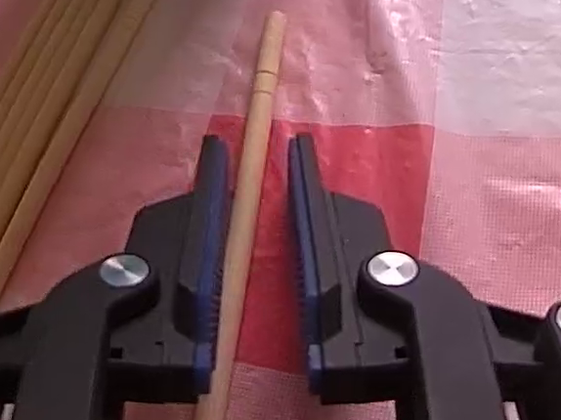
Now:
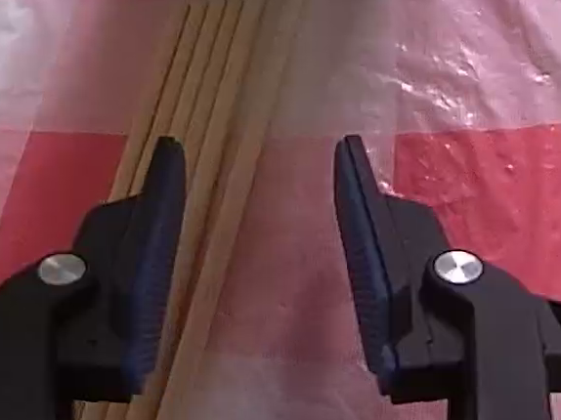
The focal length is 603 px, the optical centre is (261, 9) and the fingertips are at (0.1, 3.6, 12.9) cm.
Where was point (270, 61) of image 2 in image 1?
[123, 31]
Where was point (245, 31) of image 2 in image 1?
[108, 1]
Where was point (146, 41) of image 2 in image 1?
[30, 3]
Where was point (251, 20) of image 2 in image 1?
out of view
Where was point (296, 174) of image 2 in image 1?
[113, 140]
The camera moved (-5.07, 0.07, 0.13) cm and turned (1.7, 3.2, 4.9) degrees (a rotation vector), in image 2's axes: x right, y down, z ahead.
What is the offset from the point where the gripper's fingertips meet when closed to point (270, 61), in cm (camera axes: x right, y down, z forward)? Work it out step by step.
In image 1: (123, 31)
Lens distortion: small
Corrected for the turn = (123, 31) rotated by (-1.7, -3.2, -4.9) degrees = (90, 63)
Disparity in x = 90 - 270 = -180 px
Pixels from centre = 90 - 261 = -171 px
Depth = (focal length * move right - pixels from centre * move ahead) / disparity = (603 * (-5.07) - (-171) * 0.13) / (-180) = (-3057.21 - (-22.23)) / (-180) = -3034.98 / (-180) = 16.9 cm
Right of the camera = (x - centre x) * depth / focal length = (270 - 261) * 16.9 / 603 = 0.3 cm
Down from the camera = (y - centre y) * depth / focal length = (61 - 9) * 16.9 / 603 = 1.5 cm
Offset = (right, down, depth) - fingertips = (0.3, 1.5, 16.9) - (0.1, 3.6, 12.9) = (0.2, -2.1, 4.0) cm
Would the fingertips close on that exact spot? no
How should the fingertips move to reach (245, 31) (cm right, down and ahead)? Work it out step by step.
In image 1: (108, 1)
Lens distortion: small
Corrected for the turn = (108, 1) rotated by (-1.7, -3.2, -4.9) degrees = (72, 34)
Disparity in x = 72 - 245 = -173 px
Pixels from centre = 72 - 261 = -189 px
Depth = (focal length * move right - pixels from centre * move ahead) / disparity = (603 * (-5.07) - (-189) * 0.13) / (-173) = (-3057.21 - (-24.57)) / (-173) = -3032.64 / (-173) = 17.5 cm
Right of the camera = (x - centre x) * depth / focal length = (245 - 261) * 17.5 / 603 = -0.5 cm
Down from the camera = (y - centre y) * depth / focal length = (31 - 9) * 17.5 / 603 = 0.6 cm
Offset = (right, down, depth) - fingertips = (-0.5, 0.6, 17.5) - (0.1, 3.6, 12.9) = (-0.6, -3.0, 4.6) cm
Would the fingertips close on that exact spot? no
